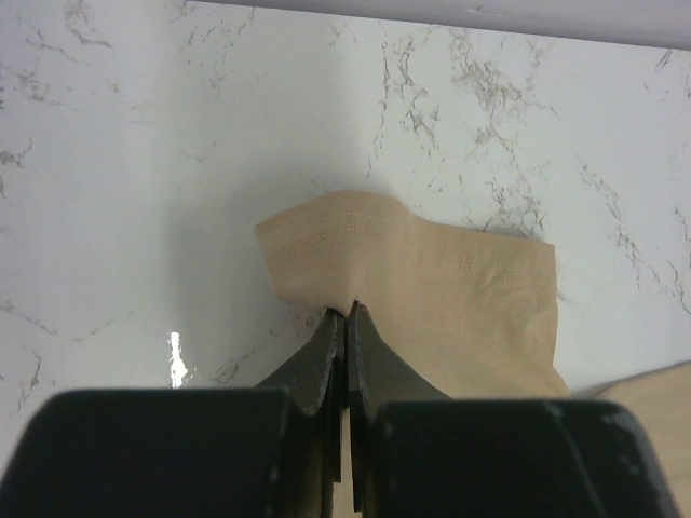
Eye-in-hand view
Prompt: What's nearer the camera in this picture, the spot at pixel (x=664, y=438) or the spot at pixel (x=303, y=107)? Answer in JSON.
Response: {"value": "spot at pixel (x=303, y=107)"}

Prompt: Of the spot at pixel (x=65, y=363) and the spot at pixel (x=451, y=83), which one is farther from the camera? Answer in JSON.
Response: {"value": "spot at pixel (x=451, y=83)"}

Prompt: Checking: how far is the spot at pixel (x=65, y=363) from the spot at pixel (x=303, y=107), in cm? Answer in JSON.
Response: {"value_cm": 14.5}

Prompt: Figure out whether the spot at pixel (x=138, y=346) or the spot at pixel (x=652, y=323) is nearer the camera. Answer in JSON.
Response: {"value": "spot at pixel (x=138, y=346)"}

Prompt: Give the 3D distance separating the spot at pixel (x=451, y=83) and the spot at pixel (x=323, y=338). (in cm) Answer in JSON.
Response: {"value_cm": 16.0}

